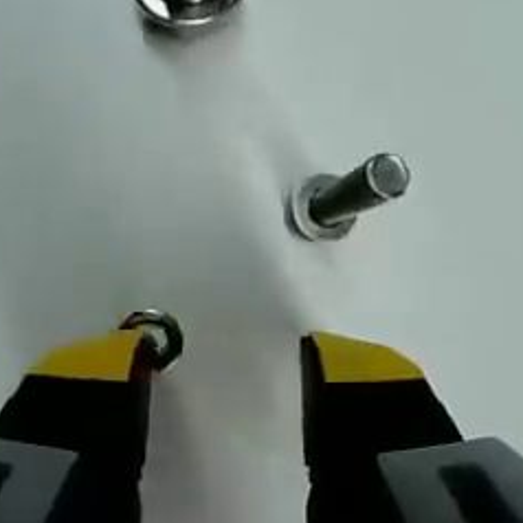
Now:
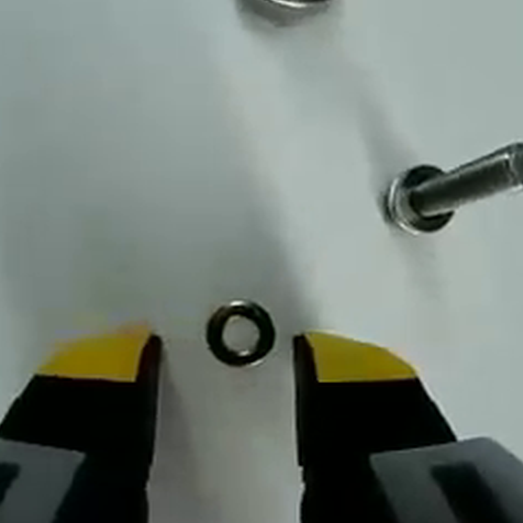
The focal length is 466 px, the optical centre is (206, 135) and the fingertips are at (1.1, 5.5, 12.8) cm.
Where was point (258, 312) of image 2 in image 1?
[167, 319]
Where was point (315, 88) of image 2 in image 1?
[216, 102]
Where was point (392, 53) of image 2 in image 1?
[295, 62]
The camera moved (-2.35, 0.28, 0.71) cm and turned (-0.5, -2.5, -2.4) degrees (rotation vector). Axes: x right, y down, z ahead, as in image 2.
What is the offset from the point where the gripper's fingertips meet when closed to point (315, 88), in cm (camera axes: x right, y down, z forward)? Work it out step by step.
Same point in image 1: (216, 102)
Lens distortion: small
With the camera's turn undone = (216, 102) rotated by (0.5, 2.5, 2.4) degrees = (238, 99)
Shift in x = 238 - 315 = -77 px
Pixels from centre = 238 - 206 = 32 px
Depth = (focal length × move right - pixels from centre × move ahead) / shift = (466 × (-2.35) - 32 × 0.71) / (-77) = (-1095.1 - 22.72) / (-77) = -1117.82 / (-77) = 14.5 cm
Right of the camera = (x - centre x) × depth / focal length = (315 - 206) × 14.5 / 466 = 3.4 cm
Down from the camera = (y - centre y) × depth / focal length = (88 - 135) × 14.5 / 466 = -1.5 cm
Offset = (right, down, depth) - fingertips = (3.4, -1.5, 14.5) - (1.1, 5.5, 12.8) = (2.3, -7.0, 1.7) cm
Between the fingers? no
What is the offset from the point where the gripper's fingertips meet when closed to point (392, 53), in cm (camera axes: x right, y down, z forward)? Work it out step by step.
Same point in image 1: (295, 62)
Lens distortion: too large to triangulate
Estimated depth ≈ 14.5 cm
Right of the camera ≈ 6.2 cm
Down from the camera ≈ -2.7 cm
Offset = (right, down, depth) - fingertips = (6.2, -2.7, 14.5) - (1.1, 5.5, 12.8) = (5.1, -8.2, 1.7) cm
Between the fingers? no
